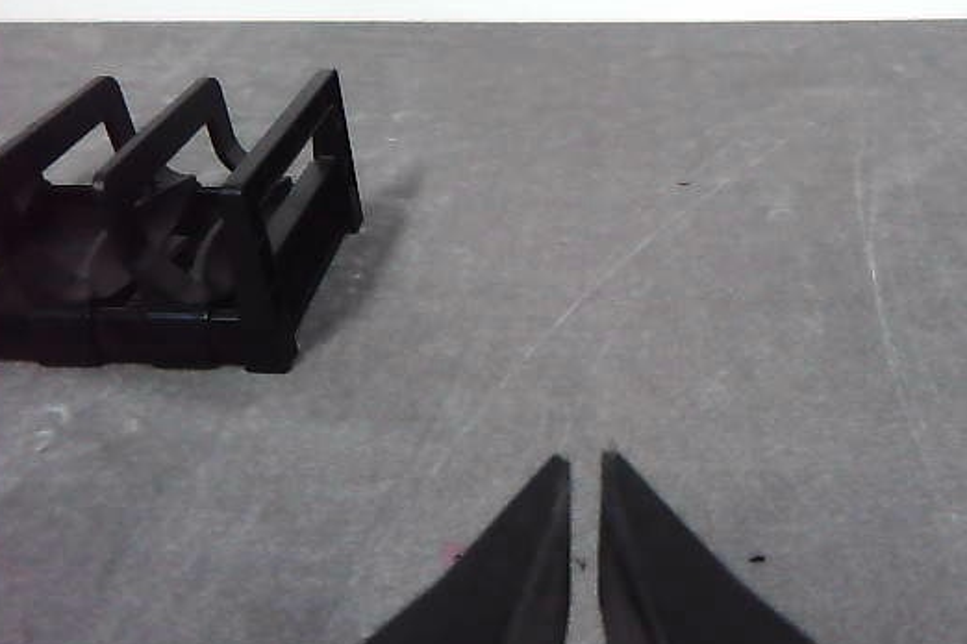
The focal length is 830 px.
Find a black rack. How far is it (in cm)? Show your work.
Position in the image: (136, 265)
Edges: (168, 108), (168, 365)
Apparent size = 365 − 108 = 257 px
Real size ≈ 10.2 cm
Distance = focal length × real size ÷ apparent size = 830 × 10.2 ÷ 257 = 32.9 cm
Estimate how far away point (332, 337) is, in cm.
34.0
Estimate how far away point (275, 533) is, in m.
0.258
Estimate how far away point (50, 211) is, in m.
0.362
